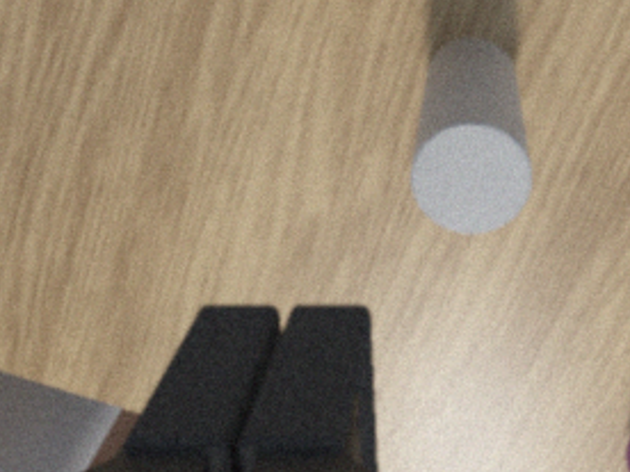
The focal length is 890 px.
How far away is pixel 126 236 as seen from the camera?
0.30 metres

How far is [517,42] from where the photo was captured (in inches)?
10.01

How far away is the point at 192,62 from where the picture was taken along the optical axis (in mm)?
274

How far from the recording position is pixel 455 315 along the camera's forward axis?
0.30 m

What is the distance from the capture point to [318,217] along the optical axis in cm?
29.0

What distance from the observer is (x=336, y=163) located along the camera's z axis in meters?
0.28
